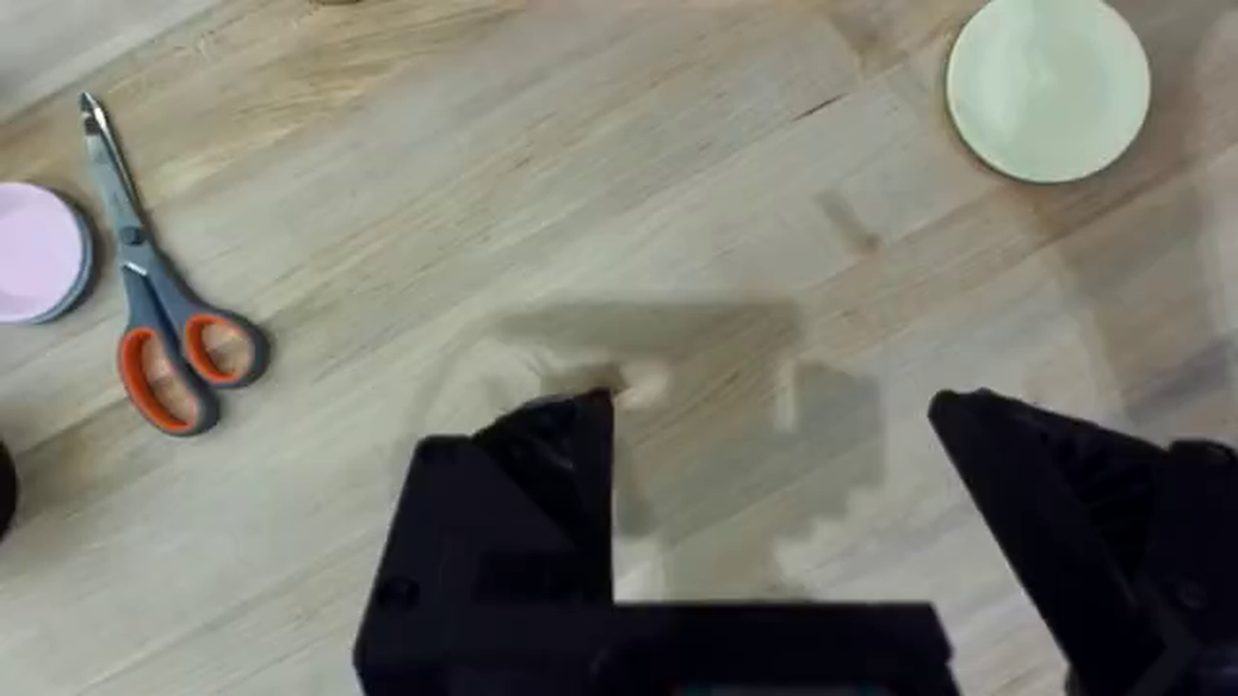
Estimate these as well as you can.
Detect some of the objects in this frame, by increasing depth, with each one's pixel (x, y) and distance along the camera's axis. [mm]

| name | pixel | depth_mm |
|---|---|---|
| orange-handled scissors | [165, 314] | 403 |
| pink round lid | [45, 248] | 406 |

